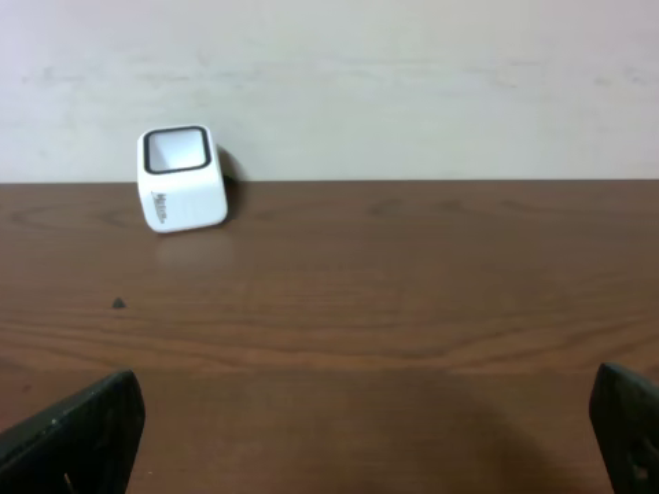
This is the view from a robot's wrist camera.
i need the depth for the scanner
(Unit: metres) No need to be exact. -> Approx. 0.47 m
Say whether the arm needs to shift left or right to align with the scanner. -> Left
